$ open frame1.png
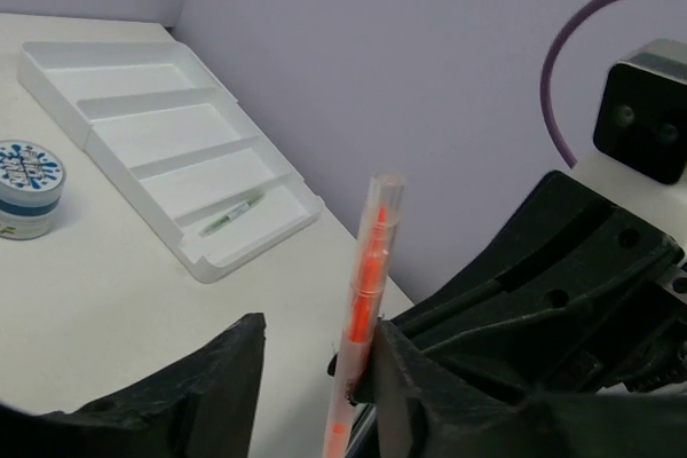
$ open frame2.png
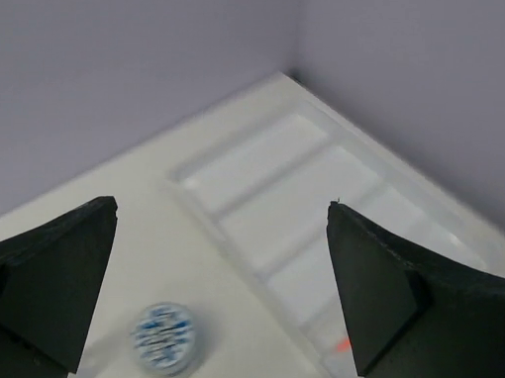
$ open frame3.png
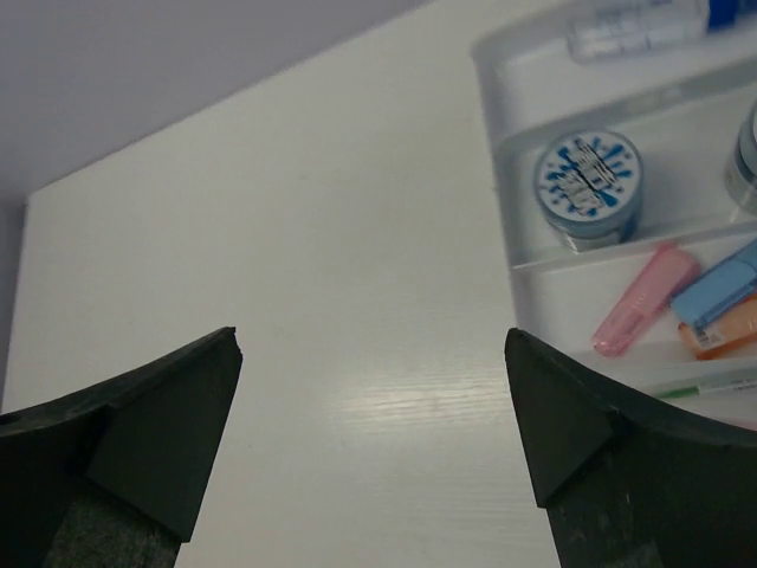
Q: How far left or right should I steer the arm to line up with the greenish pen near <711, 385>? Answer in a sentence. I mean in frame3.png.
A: The off-center distance of the greenish pen near <711, 385> from the gripper centerline is 20.9 cm to the right.
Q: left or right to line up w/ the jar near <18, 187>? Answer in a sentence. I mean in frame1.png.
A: The jar near <18, 187> is positioned to the gripper's left.
